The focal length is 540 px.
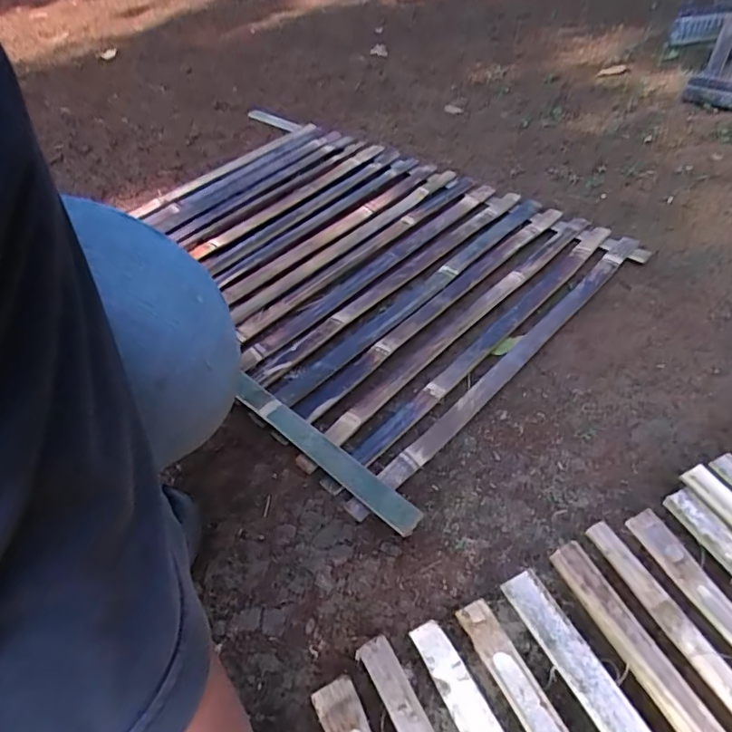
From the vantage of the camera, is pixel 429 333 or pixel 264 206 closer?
pixel 429 333

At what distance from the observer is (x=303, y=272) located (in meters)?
0.92

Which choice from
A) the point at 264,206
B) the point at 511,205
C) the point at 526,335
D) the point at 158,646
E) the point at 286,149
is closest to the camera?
the point at 158,646

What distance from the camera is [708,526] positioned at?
48.5cm

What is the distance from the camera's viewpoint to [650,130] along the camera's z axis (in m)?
1.14

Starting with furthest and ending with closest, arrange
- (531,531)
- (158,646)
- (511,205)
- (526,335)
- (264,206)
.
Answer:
(264,206)
(511,205)
(526,335)
(531,531)
(158,646)

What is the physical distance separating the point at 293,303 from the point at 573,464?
469 millimetres

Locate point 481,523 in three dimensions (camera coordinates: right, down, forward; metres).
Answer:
(0.125, 0.170, 0.579)

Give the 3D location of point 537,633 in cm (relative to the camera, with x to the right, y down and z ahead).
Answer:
(14.0, 21.9, 43.8)

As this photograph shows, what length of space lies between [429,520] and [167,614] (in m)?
0.42

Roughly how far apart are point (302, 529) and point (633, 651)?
1.073ft

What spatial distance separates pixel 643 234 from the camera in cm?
90.9

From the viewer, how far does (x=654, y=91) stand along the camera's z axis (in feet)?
4.09

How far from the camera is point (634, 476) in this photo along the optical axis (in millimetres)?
605

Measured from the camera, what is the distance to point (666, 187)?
100.3 centimetres

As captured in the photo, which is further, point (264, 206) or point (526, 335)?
point (264, 206)

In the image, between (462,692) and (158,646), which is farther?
(462,692)

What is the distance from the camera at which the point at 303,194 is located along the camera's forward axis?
1072mm

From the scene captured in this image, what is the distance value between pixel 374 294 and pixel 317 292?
0.10 metres

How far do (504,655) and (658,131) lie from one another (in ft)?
3.77

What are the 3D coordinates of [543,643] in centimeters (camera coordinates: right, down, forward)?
(14.4, 22.6, 43.6)

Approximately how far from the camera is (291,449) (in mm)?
652

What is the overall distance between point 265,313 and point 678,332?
60.1 cm
